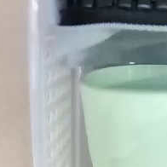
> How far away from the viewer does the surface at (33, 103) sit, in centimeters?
16.7 cm
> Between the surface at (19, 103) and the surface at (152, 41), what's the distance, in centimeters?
12.7 cm
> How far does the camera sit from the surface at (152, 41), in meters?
0.165 m
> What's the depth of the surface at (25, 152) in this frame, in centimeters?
25.3 cm
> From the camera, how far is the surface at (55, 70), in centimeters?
17.9 cm
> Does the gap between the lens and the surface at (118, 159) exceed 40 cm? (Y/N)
N
